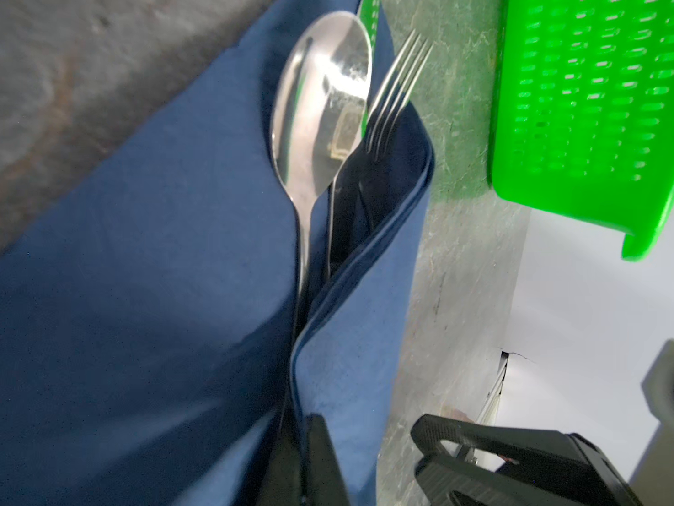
Would turning the camera right swing it away from or toward the green basket near 612,72?
Toward.
If the hand sits mid-frame, which side of it, left or right, has less room to spare because of the blue napkin near 72,405?
Left.
